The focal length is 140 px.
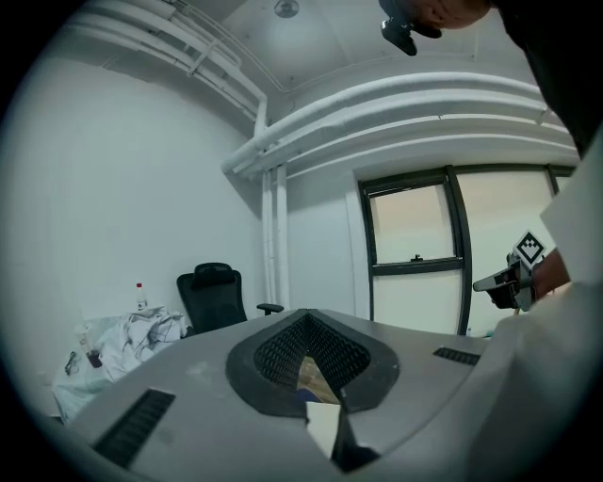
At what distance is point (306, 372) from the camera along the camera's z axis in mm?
1003

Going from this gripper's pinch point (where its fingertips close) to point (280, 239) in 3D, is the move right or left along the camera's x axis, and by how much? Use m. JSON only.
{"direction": "left", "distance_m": 0.203}

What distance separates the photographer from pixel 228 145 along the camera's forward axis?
126.1cm

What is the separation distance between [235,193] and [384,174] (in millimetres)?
1499

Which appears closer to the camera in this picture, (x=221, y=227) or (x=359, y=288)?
(x=359, y=288)

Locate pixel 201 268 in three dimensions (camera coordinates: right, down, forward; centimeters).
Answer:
(-72.7, 20.3, 87.6)

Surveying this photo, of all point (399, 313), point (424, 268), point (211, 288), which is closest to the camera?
point (211, 288)

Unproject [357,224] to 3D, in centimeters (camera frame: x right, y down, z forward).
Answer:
(42.8, -12.5, 108.7)

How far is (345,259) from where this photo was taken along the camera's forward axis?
44.38 inches

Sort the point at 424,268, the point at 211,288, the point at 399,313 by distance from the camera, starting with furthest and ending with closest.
1. the point at 399,313
2. the point at 424,268
3. the point at 211,288

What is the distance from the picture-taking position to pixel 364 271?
104.1 cm

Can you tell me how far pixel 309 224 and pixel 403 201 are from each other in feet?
3.096

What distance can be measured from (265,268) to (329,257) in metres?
0.575

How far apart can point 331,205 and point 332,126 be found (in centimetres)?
63.2

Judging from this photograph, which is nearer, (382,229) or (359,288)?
(359,288)

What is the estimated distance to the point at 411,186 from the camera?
3.647 ft

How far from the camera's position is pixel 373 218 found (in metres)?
1.324

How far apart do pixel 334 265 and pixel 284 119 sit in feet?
3.912

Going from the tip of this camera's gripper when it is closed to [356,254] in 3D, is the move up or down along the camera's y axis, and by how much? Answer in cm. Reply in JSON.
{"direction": "down", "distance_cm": 6.0}

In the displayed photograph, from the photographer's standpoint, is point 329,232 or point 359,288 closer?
point 359,288

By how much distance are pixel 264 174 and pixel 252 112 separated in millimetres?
765

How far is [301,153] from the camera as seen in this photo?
1107mm

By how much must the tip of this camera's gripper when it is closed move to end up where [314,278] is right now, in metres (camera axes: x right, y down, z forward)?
(0.088, 0.288, 1.142)

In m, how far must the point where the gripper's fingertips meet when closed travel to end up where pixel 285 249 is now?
1.096

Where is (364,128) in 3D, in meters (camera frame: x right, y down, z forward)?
(0.441, -0.816, 0.835)

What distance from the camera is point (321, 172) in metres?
1.274

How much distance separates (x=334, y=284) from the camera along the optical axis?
3.791 ft
